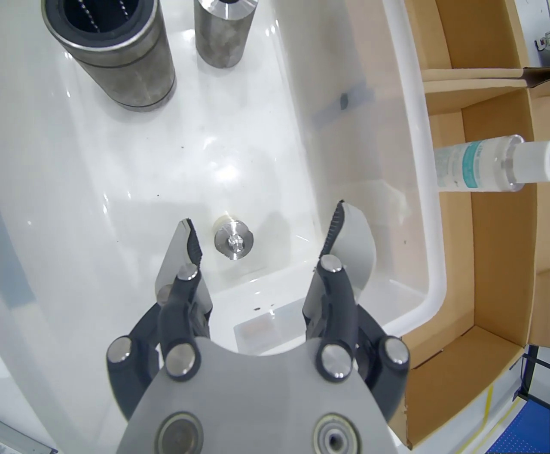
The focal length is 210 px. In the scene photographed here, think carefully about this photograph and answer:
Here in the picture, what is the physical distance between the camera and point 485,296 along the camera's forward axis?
25.7cm

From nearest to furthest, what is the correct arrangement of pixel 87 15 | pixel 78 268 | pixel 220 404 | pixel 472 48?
1. pixel 220 404
2. pixel 87 15
3. pixel 78 268
4. pixel 472 48

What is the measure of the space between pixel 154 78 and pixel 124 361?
14.5 cm

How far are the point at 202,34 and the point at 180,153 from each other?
80 millimetres

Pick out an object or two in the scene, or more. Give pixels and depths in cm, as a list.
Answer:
- smaller metal cylinder (223, 32): 12.1 cm
- small shiny fitting (233, 243): 15.6 cm
- large grey bearing sleeve (114, 52): 8.7 cm
- bin wall (412, 151): 9.7 cm

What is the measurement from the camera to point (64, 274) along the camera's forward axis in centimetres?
14.6

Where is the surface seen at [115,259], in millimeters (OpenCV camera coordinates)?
(-115, 31, 155)

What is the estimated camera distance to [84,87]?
0.447 ft

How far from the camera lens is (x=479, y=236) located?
24.7cm

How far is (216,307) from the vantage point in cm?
17.8

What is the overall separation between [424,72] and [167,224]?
217 mm

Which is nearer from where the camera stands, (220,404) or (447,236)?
(220,404)

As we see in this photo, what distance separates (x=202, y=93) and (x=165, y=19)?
0.194ft

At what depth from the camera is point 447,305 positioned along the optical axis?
0.256 metres

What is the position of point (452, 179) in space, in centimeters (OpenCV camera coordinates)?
(14.8, -3.2, 15.3)

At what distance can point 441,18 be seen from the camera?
204 mm

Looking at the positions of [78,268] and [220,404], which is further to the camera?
[78,268]

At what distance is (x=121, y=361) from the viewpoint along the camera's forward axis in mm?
63
